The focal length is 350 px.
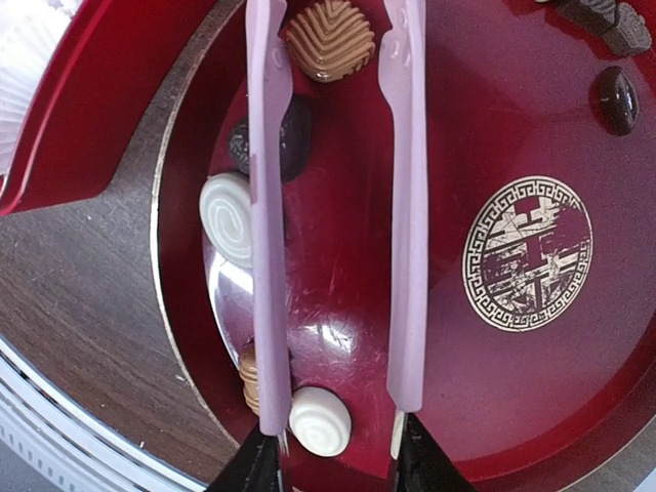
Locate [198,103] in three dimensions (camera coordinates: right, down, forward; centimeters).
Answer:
(-4.6, -4.8, 10.6)

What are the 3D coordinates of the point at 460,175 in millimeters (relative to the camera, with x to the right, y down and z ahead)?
(50, -26, 128)

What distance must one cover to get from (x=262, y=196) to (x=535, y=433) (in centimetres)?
20.0

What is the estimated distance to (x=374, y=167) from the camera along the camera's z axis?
12.7 centimetres

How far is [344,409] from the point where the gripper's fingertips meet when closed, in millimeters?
60

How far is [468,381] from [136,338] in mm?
162

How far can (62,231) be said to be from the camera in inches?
5.35

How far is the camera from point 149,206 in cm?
13.4

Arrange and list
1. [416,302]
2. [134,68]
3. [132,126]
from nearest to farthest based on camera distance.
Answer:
[416,302]
[134,68]
[132,126]

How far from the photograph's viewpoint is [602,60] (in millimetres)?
115

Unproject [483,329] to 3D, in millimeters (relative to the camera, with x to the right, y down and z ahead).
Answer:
(67, 38, 142)

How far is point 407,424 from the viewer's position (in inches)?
3.19

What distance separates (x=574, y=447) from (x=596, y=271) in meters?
0.12

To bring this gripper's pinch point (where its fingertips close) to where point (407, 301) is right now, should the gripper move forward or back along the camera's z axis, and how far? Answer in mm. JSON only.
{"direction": "back", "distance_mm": 19}

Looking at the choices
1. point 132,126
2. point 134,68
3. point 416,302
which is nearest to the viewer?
point 416,302

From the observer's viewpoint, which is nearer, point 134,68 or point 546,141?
point 134,68

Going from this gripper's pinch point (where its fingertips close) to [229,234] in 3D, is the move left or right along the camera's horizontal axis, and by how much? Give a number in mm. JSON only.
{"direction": "left", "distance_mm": 38}

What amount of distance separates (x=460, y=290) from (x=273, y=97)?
0.344 ft

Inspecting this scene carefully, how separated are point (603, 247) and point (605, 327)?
0.154ft

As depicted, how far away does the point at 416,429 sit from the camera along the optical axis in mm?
78

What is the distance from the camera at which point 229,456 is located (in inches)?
6.44

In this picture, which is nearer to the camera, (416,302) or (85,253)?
(416,302)

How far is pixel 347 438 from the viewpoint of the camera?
0.475 ft

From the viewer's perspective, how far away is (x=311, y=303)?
0.14m

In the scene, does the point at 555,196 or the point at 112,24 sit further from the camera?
the point at 555,196

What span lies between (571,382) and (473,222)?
117mm

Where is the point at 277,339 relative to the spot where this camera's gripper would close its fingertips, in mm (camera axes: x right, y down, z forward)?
(-14, -33, -18)
